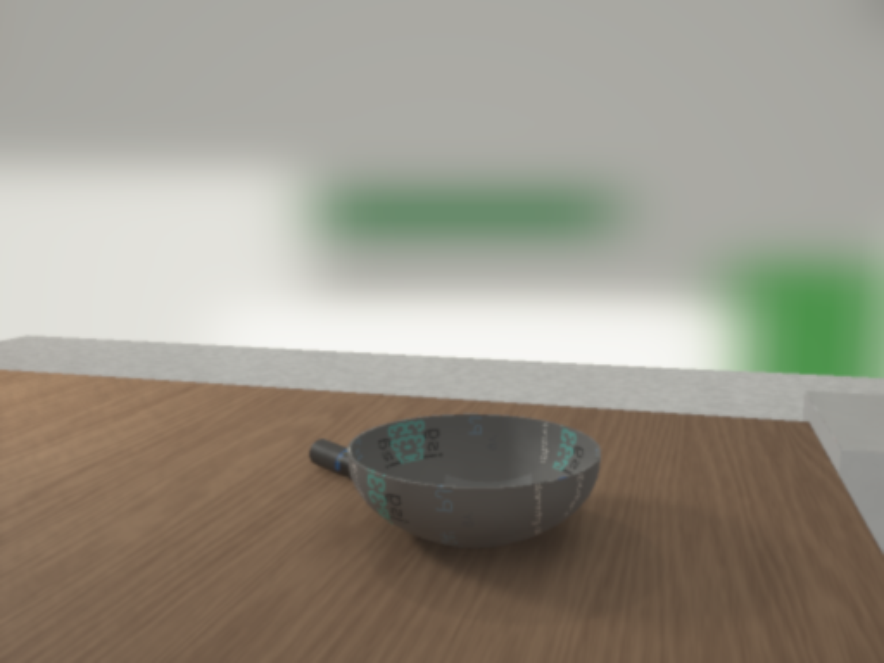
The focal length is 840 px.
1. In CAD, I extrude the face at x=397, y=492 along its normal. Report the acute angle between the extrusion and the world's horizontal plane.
6°.
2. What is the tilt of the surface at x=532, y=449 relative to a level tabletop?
64°.
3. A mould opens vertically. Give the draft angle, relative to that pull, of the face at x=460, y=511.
15°.
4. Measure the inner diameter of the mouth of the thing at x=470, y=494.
15.4 cm.
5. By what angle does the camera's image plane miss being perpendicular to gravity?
81°.
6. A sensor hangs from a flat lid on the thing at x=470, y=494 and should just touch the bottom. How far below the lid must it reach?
4.9 cm.
